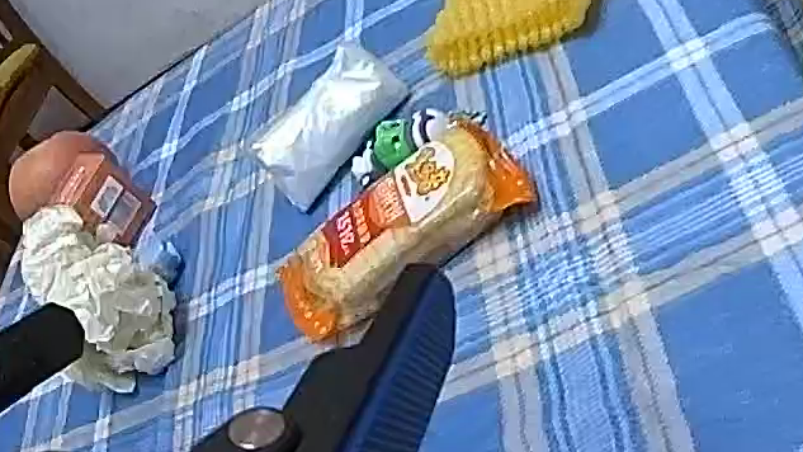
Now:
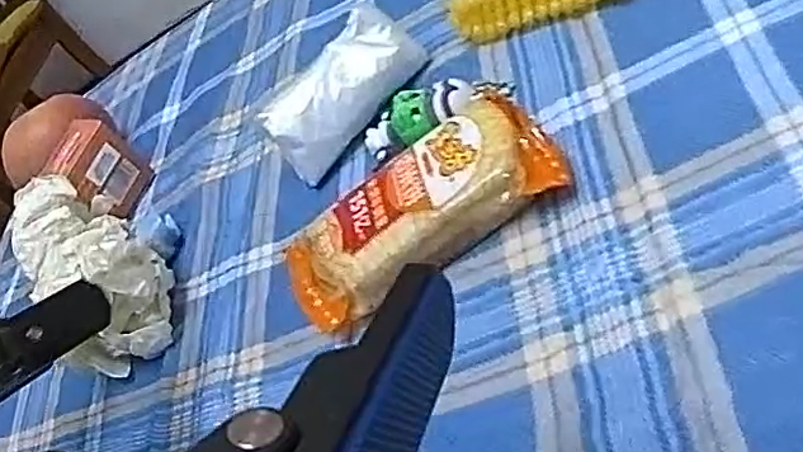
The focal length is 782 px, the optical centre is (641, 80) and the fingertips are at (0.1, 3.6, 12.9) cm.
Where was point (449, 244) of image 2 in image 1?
[426, 257]
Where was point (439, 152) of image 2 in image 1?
[416, 175]
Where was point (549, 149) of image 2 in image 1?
[516, 169]
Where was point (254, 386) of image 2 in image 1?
[250, 394]
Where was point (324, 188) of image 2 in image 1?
[313, 212]
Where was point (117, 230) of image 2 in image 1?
[121, 255]
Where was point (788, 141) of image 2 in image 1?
[729, 156]
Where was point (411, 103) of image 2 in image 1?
[392, 132]
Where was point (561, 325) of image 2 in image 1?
[526, 326]
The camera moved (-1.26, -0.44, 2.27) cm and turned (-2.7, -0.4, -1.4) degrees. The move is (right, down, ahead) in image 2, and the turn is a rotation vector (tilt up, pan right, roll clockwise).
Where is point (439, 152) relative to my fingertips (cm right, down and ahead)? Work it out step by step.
In image 1: (416, 175)
Lens distortion: small
With the camera's turn undone = (416, 175) rotated by (2.7, 0.4, 1.4) degrees = (421, 132)
Disparity in y = 132 - 152 = -20 px
Pixels from centre = 132 - 80 = 52 px
Depth = (focal length · move down - pixels from centre · move ahead) / disparity = (782 · (-0.44) - 52 · 2.27) / (-20) = (-344.08 - 118.04) / (-20) = -462.12 / (-20) = 23.1 cm
Right of the camera ≈ -6.1 cm
Down from the camera ≈ 2.2 cm
Offset = (right, down, depth) - fingertips = (-6.1, 2.2, 23.1) - (0.1, 3.6, 12.9) = (-6.2, -1.4, 10.2) cm
Between the fingers? no
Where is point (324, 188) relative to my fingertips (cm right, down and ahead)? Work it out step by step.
In image 1: (313, 212)
Lens distortion: too large to triangulate
Depth ≈ 28.5 cm
Right of the camera ≈ -12.4 cm
Down from the camera ≈ 4.2 cm
Offset = (right, down, depth) - fingertips = (-12.4, 4.2, 28.5) - (0.1, 3.6, 12.9) = (-12.5, 0.6, 15.6) cm
Between the fingers? no
